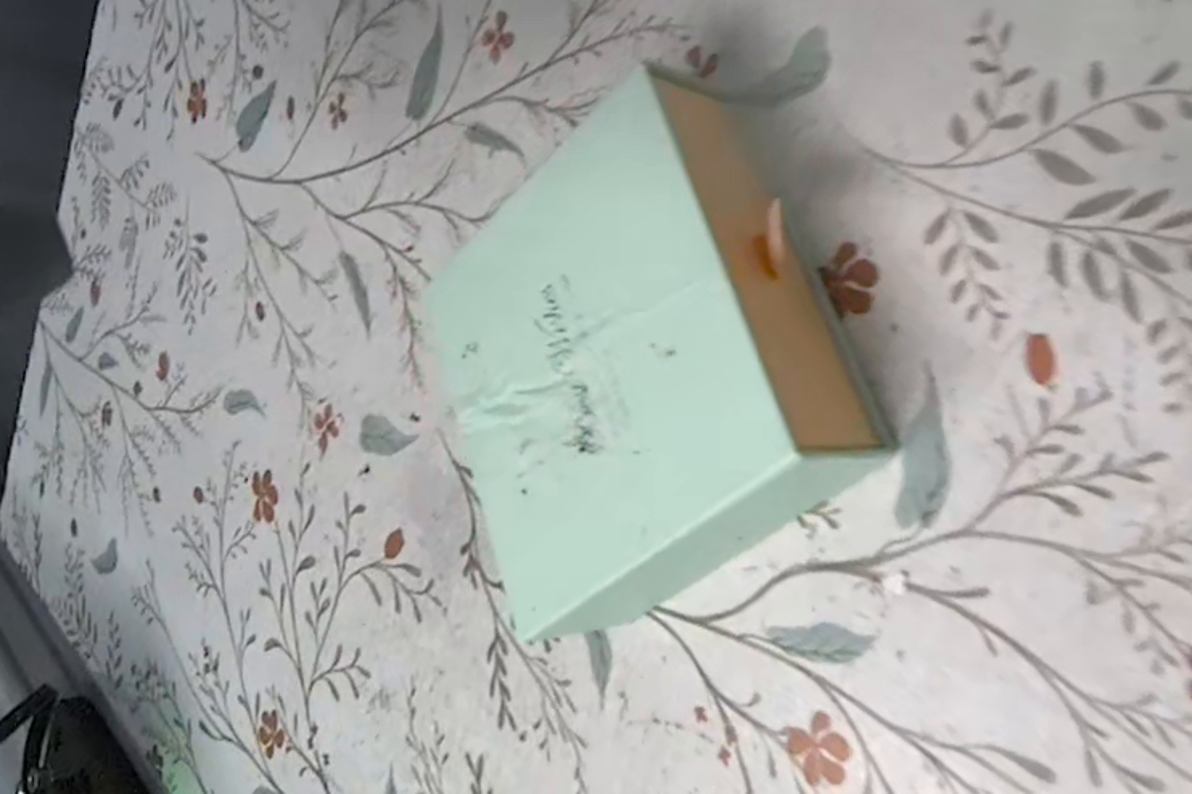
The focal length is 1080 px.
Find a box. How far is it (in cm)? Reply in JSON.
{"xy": [661, 405], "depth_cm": 22.2}
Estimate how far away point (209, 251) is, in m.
0.431
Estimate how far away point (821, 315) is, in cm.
23.7
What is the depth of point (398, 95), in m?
0.355
